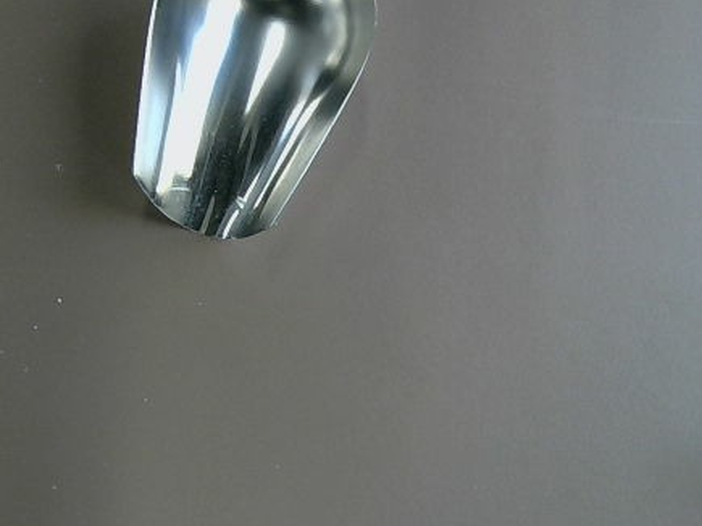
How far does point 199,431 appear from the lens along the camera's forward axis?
0.350m

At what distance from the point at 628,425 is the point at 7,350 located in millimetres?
303

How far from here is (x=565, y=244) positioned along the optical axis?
1.239 ft

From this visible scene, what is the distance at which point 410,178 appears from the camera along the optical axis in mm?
373

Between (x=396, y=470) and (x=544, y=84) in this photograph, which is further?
(x=544, y=84)

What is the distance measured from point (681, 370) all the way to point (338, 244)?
0.186 metres

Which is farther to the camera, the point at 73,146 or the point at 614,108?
the point at 614,108

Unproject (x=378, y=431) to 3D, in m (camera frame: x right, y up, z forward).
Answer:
(0.013, -0.082, 0.359)

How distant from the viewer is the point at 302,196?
1.201ft

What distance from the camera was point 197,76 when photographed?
0.344m

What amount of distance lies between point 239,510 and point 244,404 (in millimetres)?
50

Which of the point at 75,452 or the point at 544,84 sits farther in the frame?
the point at 544,84

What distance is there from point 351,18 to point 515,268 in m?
0.144

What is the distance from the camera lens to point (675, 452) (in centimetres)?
37.3

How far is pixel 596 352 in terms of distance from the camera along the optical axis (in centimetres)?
37.4

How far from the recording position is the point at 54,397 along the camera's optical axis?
13.56 inches

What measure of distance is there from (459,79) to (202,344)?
0.183 meters

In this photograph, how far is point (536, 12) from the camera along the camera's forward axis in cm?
38.8

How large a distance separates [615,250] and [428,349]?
0.358ft

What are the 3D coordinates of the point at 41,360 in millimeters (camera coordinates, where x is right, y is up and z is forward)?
(-144, -45, 346)

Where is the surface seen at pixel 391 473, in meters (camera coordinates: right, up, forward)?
(0.020, -0.102, 0.357)
